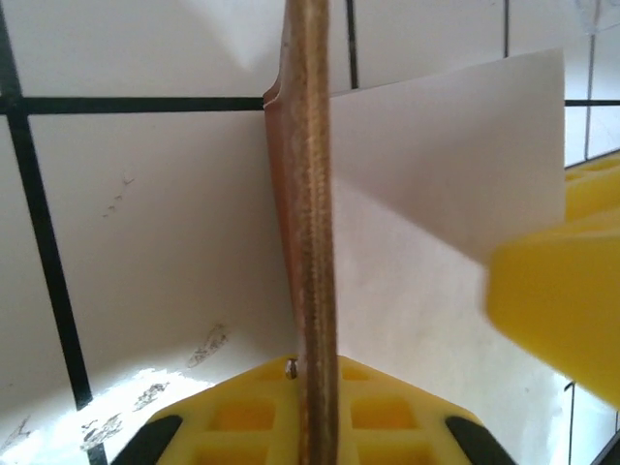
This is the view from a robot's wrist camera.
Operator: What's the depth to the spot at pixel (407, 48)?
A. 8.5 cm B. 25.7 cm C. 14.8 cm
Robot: C.
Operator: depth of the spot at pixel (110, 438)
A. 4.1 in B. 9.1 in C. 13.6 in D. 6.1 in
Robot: A.
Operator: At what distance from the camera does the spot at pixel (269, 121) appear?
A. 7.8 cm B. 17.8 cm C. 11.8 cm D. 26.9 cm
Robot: C.
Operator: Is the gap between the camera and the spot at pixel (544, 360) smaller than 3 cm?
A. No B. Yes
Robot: A.
